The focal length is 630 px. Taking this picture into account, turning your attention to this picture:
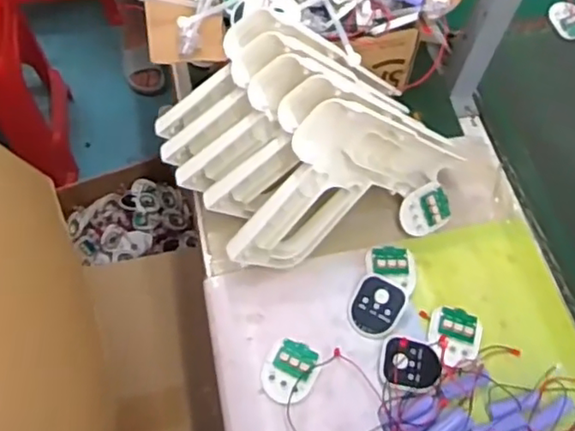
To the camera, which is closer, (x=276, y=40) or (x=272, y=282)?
(x=276, y=40)

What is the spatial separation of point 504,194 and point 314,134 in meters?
0.269

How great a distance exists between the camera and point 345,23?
637mm

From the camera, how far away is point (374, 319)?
0.604 metres

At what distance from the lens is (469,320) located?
0.603m

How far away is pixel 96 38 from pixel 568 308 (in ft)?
4.655

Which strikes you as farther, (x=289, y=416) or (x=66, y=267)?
(x=66, y=267)

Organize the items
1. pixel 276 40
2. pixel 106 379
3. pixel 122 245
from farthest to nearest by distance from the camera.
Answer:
pixel 122 245 → pixel 106 379 → pixel 276 40

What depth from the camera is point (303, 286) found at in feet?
2.077

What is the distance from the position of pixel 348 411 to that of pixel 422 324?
0.361 ft

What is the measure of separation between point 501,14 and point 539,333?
32.1 cm

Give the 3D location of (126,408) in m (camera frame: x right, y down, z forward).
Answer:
(-0.217, 0.260, 0.849)

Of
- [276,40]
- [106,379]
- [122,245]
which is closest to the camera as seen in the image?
[276,40]

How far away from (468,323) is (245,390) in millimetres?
221

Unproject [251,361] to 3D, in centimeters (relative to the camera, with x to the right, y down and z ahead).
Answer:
(-3.3, 13.6, 58.5)

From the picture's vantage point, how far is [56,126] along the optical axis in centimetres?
154.0

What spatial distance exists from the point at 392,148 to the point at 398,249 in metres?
0.106

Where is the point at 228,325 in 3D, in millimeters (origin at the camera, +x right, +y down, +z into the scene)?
(-57, 106, 605)

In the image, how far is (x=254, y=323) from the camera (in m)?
0.609

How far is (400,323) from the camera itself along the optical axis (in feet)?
1.978

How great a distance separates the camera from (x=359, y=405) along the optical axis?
0.582 metres

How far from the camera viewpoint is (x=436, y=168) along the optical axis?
0.658 meters

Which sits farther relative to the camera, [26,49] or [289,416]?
[26,49]
